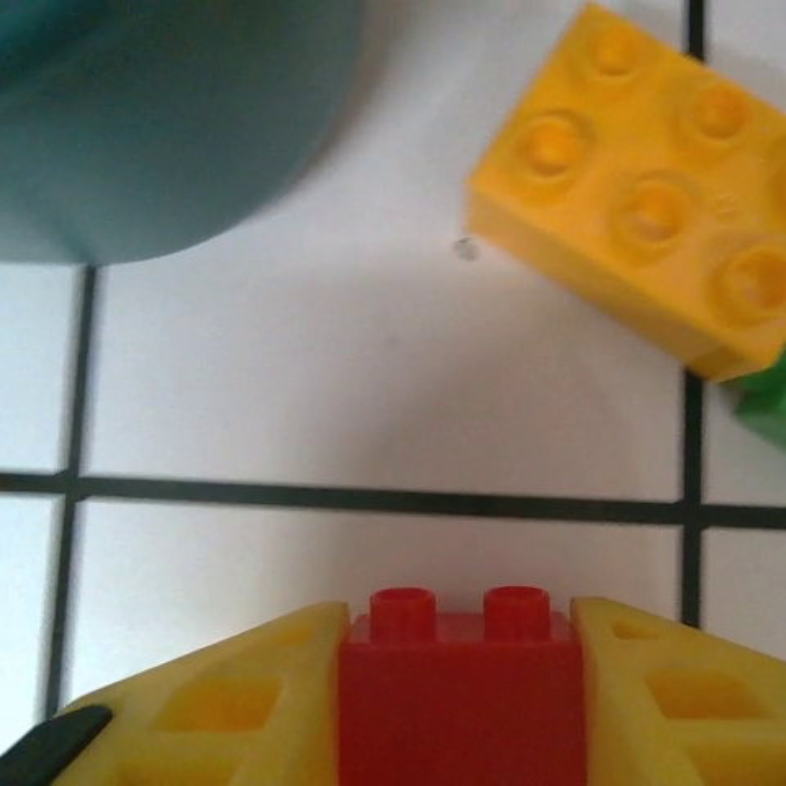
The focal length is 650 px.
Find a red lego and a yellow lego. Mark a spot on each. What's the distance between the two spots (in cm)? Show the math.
Red lego: pixel (462, 703), depth ≈ 8.0 cm
Yellow lego: pixel (675, 182), depth ≈ 8.4 cm
Gap in the image plane ≈ 7.2 cm
Depth gap = 8.4 − 8.0 = 0.4 cm
Straight-line distance = √(gap in the image plane² + depth gap²) = √(7.2² + 0.4²) = 7.2 cm
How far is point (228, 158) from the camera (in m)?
0.078
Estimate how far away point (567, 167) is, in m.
0.086
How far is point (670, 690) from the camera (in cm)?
6.8
